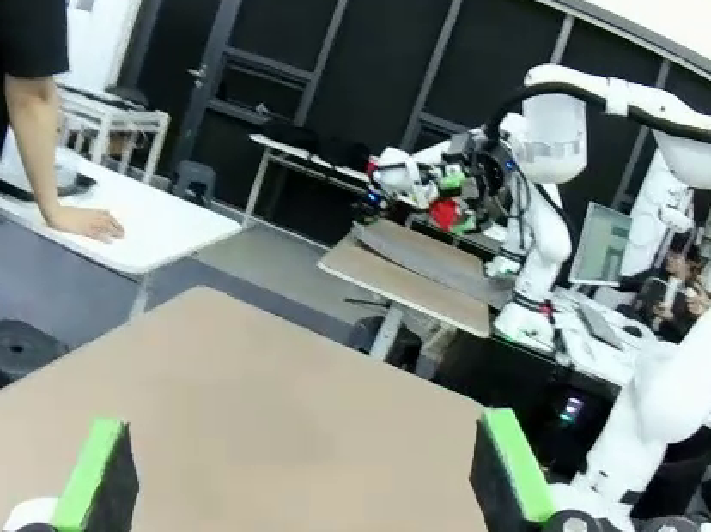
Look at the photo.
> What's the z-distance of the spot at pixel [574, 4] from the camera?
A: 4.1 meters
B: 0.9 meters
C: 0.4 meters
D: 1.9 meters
A
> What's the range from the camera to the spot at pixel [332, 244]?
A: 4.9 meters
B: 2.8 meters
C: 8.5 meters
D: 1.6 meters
A
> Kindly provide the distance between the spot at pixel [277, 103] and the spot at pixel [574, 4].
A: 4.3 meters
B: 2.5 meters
B
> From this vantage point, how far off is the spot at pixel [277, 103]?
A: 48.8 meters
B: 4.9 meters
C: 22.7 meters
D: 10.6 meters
B
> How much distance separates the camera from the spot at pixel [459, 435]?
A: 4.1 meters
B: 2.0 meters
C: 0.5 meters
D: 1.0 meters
D
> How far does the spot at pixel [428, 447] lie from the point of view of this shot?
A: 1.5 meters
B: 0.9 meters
B
